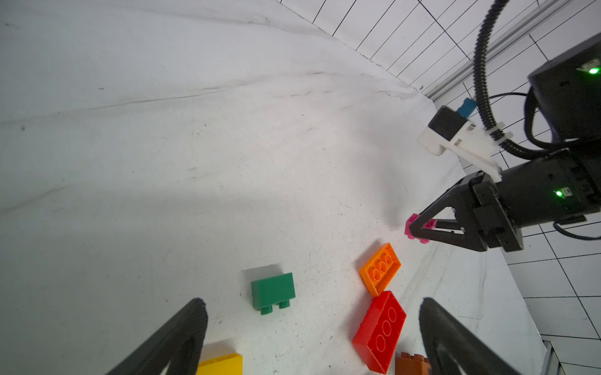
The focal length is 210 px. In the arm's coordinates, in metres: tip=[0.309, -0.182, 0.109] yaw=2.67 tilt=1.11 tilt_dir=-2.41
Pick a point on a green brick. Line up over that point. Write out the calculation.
Green brick: at (272, 289)
Where the gripper would land: (239, 312)
Gap right in the picture ≈ 0.019 m
Gap up in the picture ≈ 0.014 m
Picture right, in the arm's axes = (cos(yaw), sin(yaw)) = (cos(2.67), sin(2.67)) = (-0.891, 0.454)
Picture up, in the arm's axes = (-sin(yaw), cos(yaw)) = (-0.454, -0.891)
Move = gap right * picture right + gap up * picture up = 0.019 * (-0.891, 0.454) + 0.014 * (-0.454, -0.891) = (-0.023, -0.004) m
Target = tip + move = (0.309, -0.182) + (-0.023, -0.004) = (0.286, -0.186) m
Distance to move = sqrt((-0.023)^2 + (-0.004)^2) = 0.023 m
Lined up before moving (within 0.02 m)? 0.023 >= 0.02, so no
